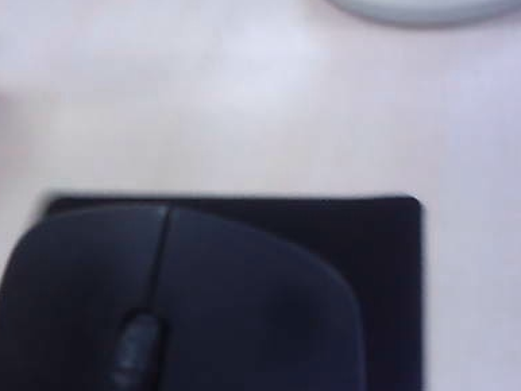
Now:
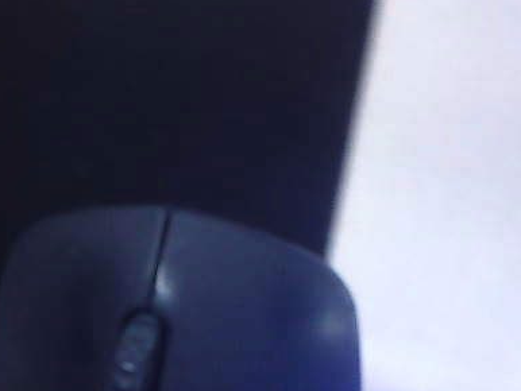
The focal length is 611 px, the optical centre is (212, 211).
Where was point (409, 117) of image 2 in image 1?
[470, 322]
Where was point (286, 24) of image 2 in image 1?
[353, 256]
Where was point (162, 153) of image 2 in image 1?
hidden
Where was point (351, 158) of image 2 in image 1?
[430, 360]
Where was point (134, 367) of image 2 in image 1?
moved
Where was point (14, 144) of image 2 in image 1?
hidden
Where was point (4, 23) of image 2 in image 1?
hidden
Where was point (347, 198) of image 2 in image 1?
out of view
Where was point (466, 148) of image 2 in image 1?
out of view
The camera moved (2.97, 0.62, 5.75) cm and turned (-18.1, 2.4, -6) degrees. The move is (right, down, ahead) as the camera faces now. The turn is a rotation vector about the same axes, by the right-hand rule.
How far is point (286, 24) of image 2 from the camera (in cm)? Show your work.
In image 1: (353, 256)
Lens distortion: small
Without the rotation = (353, 256) rotated by (18.1, -2.4, 6) degrees = (334, 74)
Parallax in y = 74 - 24 = 50 px
Pixels from centre = 74 - 211 = -137 px
Depth = (focal length * move down - pixels from centre * move ahead) / parallax = (611 * 0.62 - (-137) * 5.75) / 50 = (378.82 - (-787.75)) / 50 = 1166.57 / 50 = 23.3 cm
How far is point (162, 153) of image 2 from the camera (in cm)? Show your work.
In image 1: hidden, so can't triangulate
Depth ~ 22.8 cm
